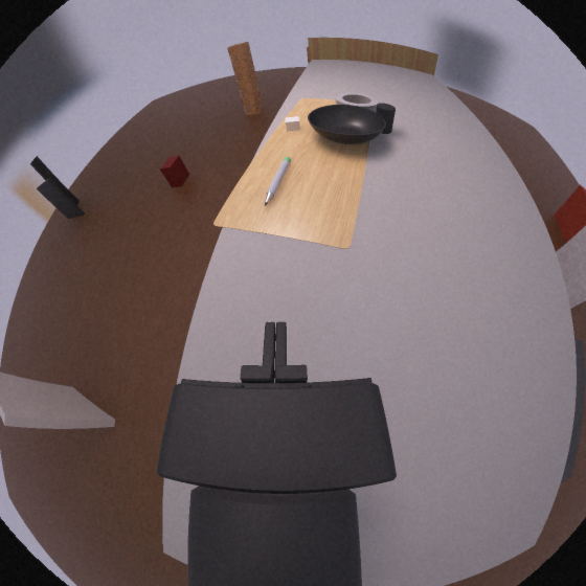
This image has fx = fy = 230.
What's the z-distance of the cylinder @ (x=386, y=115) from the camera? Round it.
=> 0.38 m
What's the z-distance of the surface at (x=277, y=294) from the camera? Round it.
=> 0.30 m
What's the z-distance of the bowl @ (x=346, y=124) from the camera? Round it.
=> 0.44 m
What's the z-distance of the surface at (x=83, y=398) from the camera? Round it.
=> 0.98 m
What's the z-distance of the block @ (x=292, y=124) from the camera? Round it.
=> 0.44 m
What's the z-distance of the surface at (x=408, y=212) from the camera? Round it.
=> 0.33 m
